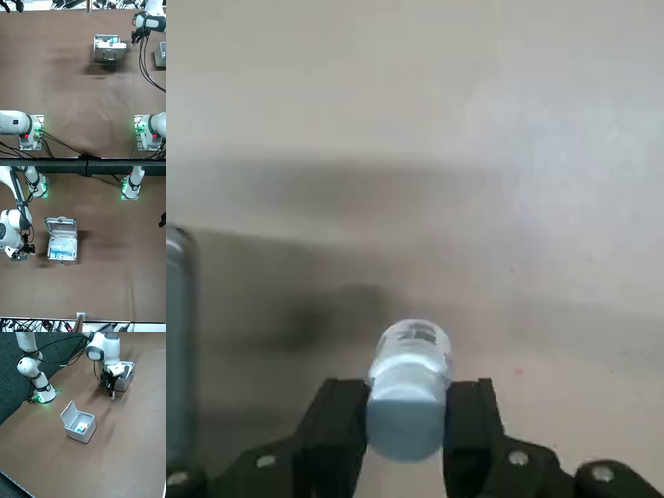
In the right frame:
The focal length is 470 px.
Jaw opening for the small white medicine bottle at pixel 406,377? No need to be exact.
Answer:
21 mm
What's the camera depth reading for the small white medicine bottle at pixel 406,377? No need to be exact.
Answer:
133 mm
